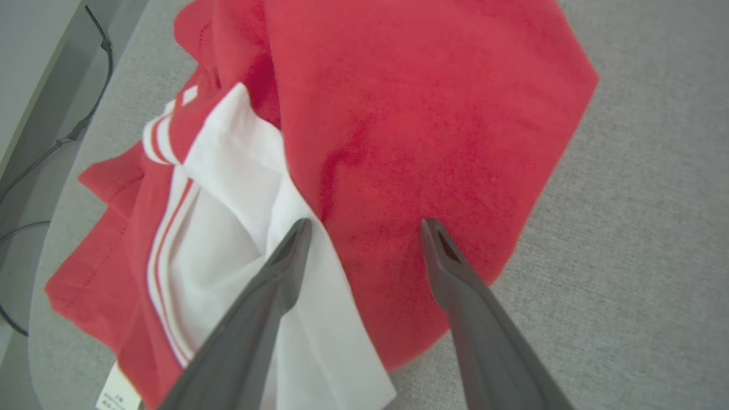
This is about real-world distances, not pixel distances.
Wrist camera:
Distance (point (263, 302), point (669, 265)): 149 millimetres
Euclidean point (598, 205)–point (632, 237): 18 millimetres
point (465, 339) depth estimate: 66 millimetres
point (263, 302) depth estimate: 70 millimetres
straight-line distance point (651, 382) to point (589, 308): 38 millimetres
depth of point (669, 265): 103 millimetres
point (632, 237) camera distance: 105 millimetres
